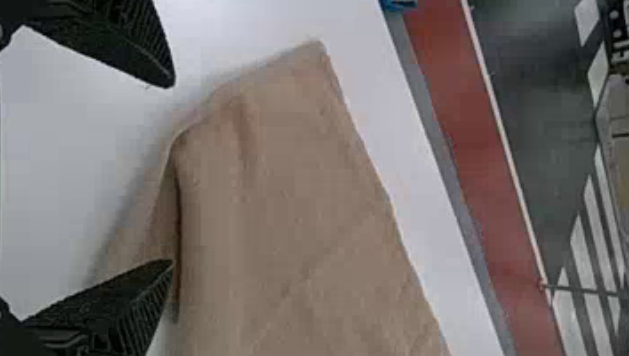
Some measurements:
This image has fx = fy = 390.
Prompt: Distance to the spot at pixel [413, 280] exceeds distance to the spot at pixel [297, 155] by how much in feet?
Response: 0.4 feet

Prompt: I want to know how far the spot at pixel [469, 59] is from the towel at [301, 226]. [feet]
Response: 8.8 feet

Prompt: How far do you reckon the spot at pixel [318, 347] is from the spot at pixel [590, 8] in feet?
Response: 25.8 feet

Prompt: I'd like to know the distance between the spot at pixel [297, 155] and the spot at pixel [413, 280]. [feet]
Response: 0.8 feet

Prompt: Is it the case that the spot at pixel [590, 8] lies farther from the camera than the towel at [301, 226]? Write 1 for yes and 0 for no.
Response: 1

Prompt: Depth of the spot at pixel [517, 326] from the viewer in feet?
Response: 9.3 feet

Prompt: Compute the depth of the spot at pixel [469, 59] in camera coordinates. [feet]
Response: 8.7 feet

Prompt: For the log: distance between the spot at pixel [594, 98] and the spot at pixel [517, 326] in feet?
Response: 14.8 feet

